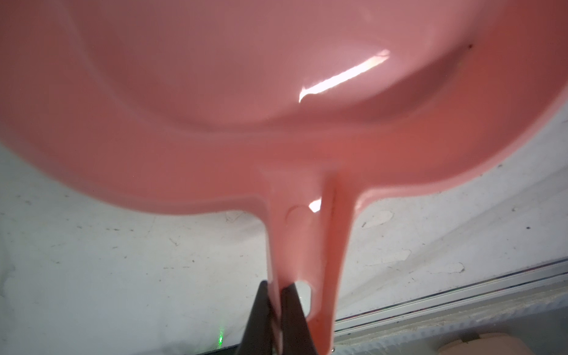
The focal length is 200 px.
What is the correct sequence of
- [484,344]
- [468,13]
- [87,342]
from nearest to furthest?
[468,13] < [87,342] < [484,344]

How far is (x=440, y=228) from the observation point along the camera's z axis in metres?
0.136

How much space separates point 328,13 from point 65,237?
163mm

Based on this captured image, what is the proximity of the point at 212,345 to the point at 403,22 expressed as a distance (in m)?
0.308

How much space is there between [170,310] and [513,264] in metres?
0.286

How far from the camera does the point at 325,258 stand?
0.253 ft

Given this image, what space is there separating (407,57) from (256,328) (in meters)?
0.096

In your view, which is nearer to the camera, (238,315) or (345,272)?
(345,272)

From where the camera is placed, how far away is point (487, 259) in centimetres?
16.5

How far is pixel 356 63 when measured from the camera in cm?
6.6

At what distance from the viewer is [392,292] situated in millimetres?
187

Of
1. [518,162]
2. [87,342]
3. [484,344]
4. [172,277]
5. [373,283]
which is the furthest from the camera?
[484,344]

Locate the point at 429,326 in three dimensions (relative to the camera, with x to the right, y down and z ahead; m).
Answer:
(0.170, 0.163, 0.247)

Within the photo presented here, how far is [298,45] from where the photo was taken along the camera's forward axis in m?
0.062

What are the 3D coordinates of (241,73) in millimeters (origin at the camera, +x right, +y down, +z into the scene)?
(-14, -31, 66)

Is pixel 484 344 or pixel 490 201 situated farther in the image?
pixel 484 344

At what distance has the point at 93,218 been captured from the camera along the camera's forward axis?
105 mm

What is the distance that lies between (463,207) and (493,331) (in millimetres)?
280

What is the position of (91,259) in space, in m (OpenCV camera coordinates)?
(-0.121, 0.048, 0.125)

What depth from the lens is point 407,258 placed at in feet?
0.507

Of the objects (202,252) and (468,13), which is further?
(202,252)

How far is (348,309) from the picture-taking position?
20.2 centimetres

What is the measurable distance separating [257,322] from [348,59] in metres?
0.087
